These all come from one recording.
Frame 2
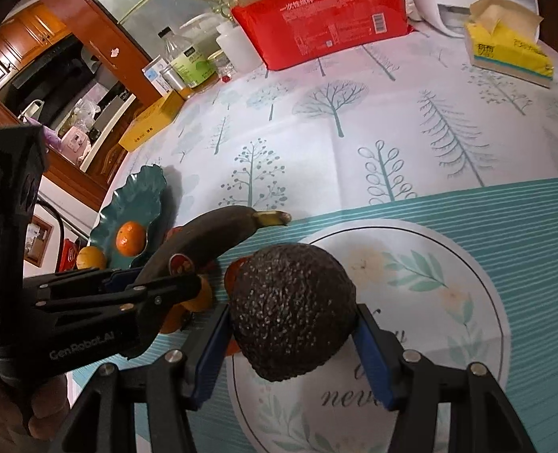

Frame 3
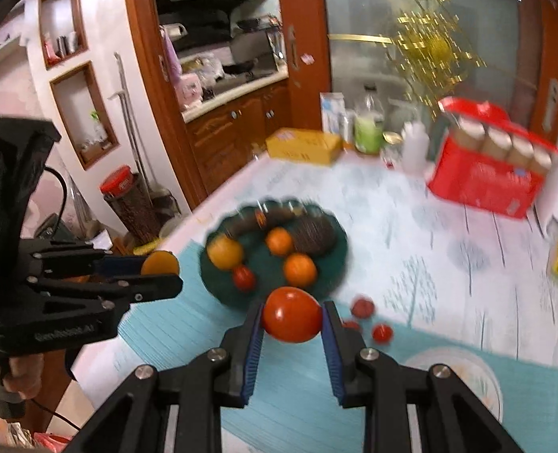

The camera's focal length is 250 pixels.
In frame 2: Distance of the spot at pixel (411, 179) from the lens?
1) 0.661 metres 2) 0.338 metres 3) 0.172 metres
3) 0.172 metres
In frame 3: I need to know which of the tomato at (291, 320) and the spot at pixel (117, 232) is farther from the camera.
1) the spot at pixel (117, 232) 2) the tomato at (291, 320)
1) the spot at pixel (117, 232)
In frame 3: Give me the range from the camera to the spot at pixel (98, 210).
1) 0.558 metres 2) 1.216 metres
2) 1.216 metres
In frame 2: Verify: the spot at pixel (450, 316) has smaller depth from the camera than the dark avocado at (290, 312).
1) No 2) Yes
1) No
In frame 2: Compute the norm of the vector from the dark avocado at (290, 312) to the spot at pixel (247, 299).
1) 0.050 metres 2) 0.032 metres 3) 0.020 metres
3) 0.020 metres
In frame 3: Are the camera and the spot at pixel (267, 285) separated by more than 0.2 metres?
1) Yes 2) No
1) Yes
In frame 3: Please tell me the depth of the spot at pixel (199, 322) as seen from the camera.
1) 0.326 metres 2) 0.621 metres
1) 0.326 metres
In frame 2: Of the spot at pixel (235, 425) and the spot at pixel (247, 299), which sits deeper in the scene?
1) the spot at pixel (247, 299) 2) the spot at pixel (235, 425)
2) the spot at pixel (235, 425)
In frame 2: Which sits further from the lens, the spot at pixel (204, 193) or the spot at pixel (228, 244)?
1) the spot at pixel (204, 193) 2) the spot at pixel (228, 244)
1) the spot at pixel (204, 193)
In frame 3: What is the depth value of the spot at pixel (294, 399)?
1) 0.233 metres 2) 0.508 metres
1) 0.233 metres
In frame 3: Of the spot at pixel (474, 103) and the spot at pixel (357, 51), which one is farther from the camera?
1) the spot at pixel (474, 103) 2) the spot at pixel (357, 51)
2) the spot at pixel (357, 51)
